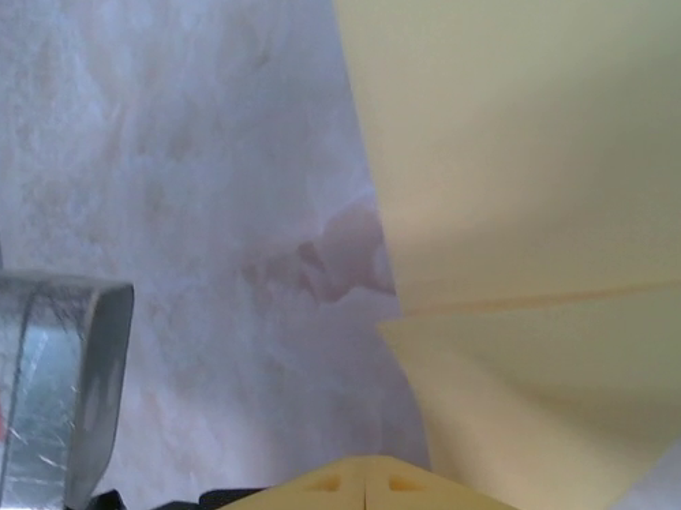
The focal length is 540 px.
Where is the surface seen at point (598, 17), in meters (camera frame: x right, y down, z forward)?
(0.051, -0.047, 0.105)

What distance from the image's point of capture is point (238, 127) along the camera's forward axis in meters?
0.203

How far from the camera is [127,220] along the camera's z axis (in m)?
0.289

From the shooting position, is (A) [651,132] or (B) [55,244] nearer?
(A) [651,132]

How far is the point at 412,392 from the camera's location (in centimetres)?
14.6

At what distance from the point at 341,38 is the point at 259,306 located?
96 mm

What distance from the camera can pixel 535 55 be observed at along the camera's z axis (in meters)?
0.115

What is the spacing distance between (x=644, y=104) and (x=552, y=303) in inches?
1.70

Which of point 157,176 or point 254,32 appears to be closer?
point 254,32

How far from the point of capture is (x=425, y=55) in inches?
5.39

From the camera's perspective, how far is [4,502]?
7.9 centimetres

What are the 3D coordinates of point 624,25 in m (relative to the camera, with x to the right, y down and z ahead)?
(0.054, -0.044, 0.101)

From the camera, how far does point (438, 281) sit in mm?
137

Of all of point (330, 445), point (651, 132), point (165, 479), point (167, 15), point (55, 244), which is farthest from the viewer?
point (55, 244)

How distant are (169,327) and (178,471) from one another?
0.238ft

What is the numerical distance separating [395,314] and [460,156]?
0.047 metres

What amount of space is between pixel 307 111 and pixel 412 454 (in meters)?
0.109

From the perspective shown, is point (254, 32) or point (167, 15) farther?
point (167, 15)

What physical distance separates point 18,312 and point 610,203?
0.350 ft

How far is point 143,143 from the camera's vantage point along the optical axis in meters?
0.266

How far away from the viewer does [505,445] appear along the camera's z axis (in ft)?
0.407

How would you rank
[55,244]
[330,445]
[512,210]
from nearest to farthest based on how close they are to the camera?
[512,210] < [330,445] < [55,244]

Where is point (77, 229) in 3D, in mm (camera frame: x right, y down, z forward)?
(-168, -16, 351)
